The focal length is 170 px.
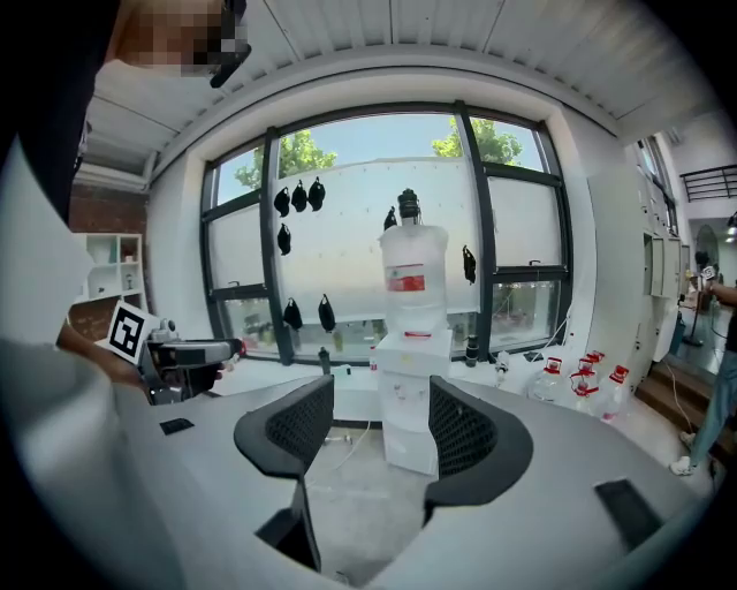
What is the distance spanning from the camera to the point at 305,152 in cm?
119.9

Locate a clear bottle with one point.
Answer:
(412,278)

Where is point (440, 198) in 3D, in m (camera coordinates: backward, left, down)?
(-1.169, -0.476, -0.723)

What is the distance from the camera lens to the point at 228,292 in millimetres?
1384

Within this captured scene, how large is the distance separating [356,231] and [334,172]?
1.747 feet

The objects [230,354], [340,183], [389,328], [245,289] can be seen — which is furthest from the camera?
[245,289]

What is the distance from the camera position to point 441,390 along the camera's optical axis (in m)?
0.08

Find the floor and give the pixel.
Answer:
(356, 490)

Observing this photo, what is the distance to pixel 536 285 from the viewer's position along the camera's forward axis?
1215 mm

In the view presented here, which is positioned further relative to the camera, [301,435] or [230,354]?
[230,354]

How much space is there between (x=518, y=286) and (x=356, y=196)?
4.949ft

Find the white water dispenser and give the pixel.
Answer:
(405, 370)

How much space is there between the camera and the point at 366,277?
1.31m

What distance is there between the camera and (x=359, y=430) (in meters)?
1.11

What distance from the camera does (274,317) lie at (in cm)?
134.4

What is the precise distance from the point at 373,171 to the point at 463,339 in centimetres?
151.8

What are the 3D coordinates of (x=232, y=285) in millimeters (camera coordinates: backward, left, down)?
(-1377, 1377, -95)

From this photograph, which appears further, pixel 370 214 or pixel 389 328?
pixel 370 214

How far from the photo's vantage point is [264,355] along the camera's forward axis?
58.37 inches

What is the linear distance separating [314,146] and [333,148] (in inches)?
6.94
